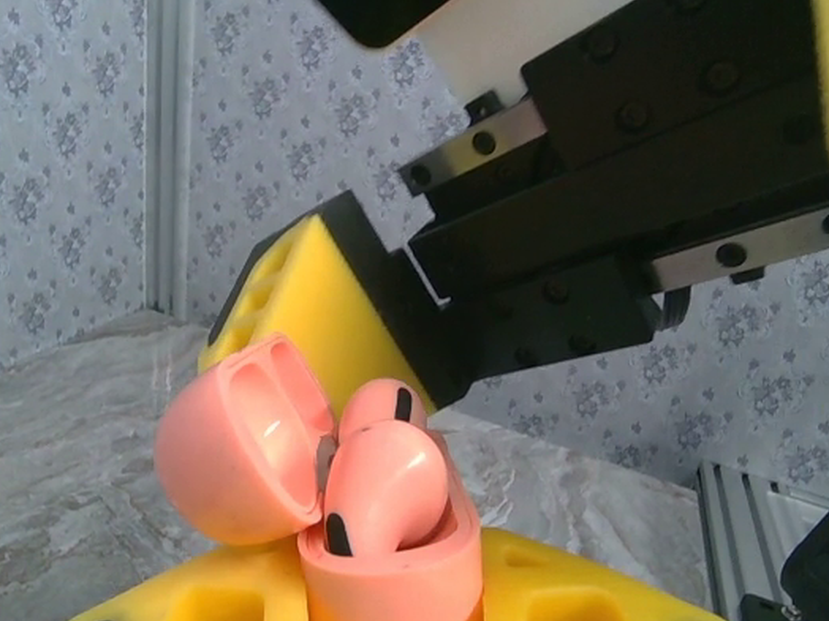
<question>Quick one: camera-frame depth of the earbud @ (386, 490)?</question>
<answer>71 mm or so.</answer>
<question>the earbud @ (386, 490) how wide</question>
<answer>It measures about 14 mm.</answer>
